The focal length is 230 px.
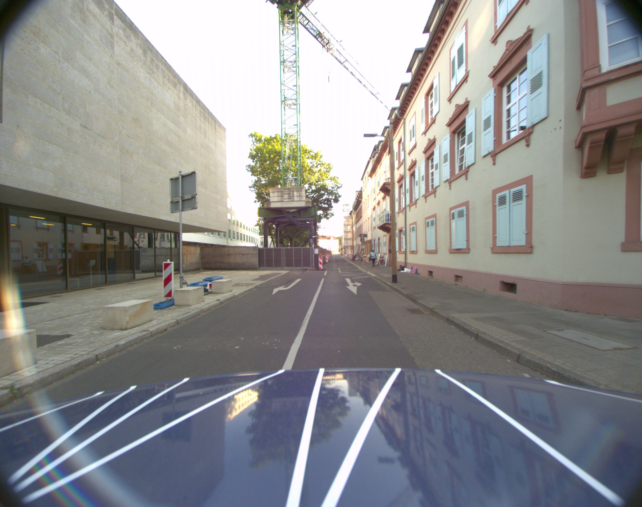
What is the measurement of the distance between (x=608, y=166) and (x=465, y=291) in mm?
4992

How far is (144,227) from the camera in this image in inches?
466

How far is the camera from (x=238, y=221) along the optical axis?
5426 centimetres

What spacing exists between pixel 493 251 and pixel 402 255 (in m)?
9.77

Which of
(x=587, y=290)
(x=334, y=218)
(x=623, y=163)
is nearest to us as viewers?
(x=623, y=163)

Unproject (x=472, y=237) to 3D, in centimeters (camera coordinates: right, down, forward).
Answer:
(548, -67, 821)

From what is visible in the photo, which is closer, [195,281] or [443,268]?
[443,268]

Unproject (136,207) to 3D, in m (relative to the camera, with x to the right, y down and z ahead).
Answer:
(-7.30, -1.91, 8.88)

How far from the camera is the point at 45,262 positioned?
2252 centimetres

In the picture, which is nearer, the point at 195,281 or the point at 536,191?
the point at 536,191

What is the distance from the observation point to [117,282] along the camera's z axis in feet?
41.6

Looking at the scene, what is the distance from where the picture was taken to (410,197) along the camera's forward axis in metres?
14.9

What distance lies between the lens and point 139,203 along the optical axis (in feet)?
29.5

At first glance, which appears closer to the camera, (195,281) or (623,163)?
(623,163)

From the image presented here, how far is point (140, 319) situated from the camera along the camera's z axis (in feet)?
15.7

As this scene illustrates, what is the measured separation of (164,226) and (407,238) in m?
14.5

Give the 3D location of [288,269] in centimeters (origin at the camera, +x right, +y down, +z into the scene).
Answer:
(-303, 124, 2033)

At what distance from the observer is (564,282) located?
16.3 feet

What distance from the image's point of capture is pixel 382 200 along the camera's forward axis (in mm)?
23420

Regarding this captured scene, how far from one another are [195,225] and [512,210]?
13944 millimetres

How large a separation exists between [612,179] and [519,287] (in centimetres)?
290

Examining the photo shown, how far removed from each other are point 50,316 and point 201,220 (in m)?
8.17

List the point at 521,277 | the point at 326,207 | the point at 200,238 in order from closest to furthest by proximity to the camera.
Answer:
the point at 521,277 → the point at 200,238 → the point at 326,207
